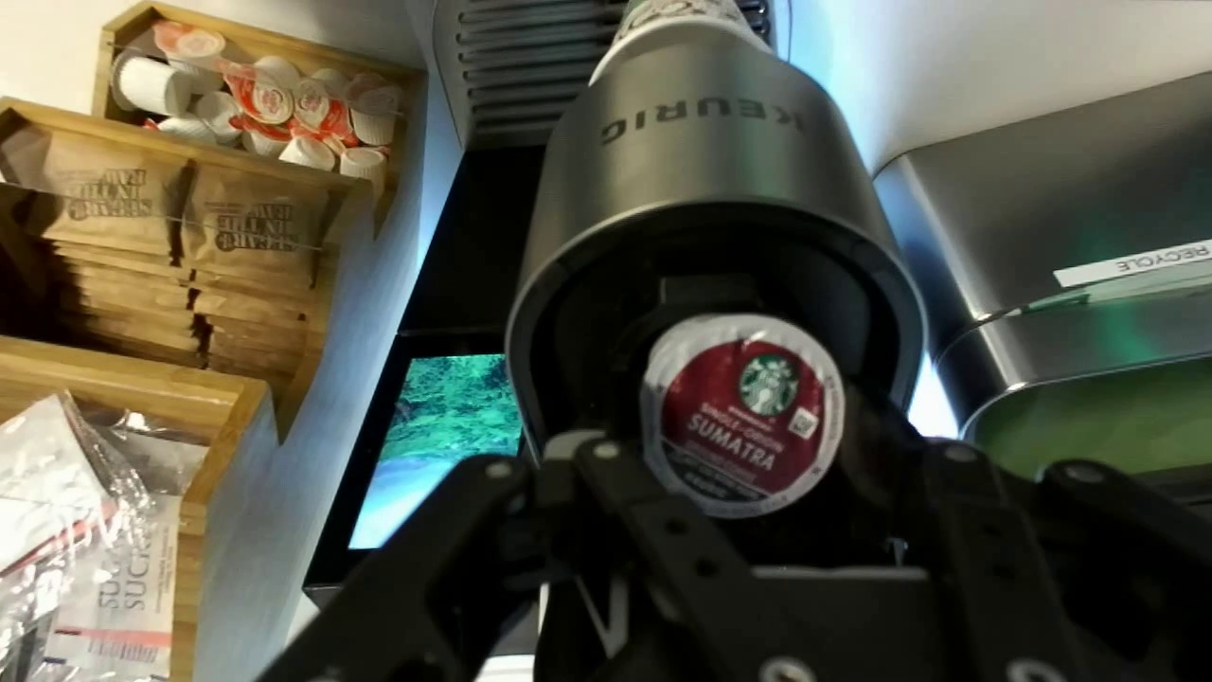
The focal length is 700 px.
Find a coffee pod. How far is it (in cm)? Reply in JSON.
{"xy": [743, 417], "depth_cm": 15.1}
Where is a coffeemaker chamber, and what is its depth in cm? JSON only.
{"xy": [837, 304], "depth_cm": 18.2}
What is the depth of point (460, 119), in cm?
41.1
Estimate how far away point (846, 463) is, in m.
0.158
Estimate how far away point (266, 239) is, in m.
0.318
